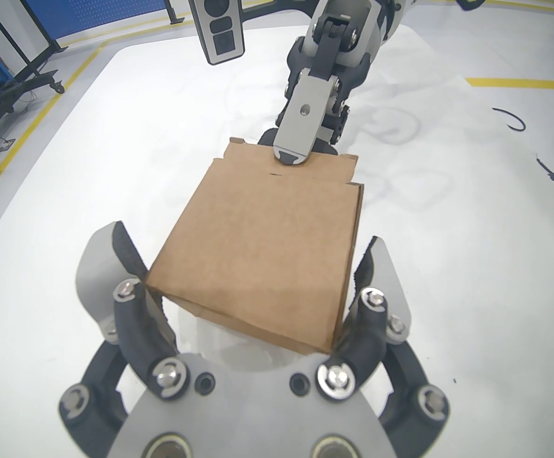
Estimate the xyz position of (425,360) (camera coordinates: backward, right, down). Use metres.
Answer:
(-0.142, 0.093, 0.083)

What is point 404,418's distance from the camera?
0.061 metres

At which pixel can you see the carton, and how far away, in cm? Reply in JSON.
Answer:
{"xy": [259, 247], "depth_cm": 10.1}

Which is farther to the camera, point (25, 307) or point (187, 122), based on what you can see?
point (187, 122)

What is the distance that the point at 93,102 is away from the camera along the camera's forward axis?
0.314 m

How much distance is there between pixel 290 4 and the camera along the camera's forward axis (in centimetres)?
17.1

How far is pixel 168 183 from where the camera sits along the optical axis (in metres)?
0.223

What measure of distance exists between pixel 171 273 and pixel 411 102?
13.54 inches

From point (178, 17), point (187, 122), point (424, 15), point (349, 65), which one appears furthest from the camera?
point (178, 17)

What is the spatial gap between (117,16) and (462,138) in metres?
3.514

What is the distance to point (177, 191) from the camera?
0.218 metres

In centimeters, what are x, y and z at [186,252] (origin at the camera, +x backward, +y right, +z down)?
(-9.9, -4.2, 1.1)

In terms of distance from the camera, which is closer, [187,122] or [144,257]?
[144,257]

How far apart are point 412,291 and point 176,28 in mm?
3133

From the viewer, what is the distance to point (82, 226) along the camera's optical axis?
0.198m

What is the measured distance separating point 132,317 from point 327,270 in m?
0.075

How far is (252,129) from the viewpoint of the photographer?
264 mm

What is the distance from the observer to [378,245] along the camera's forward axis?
114 millimetres
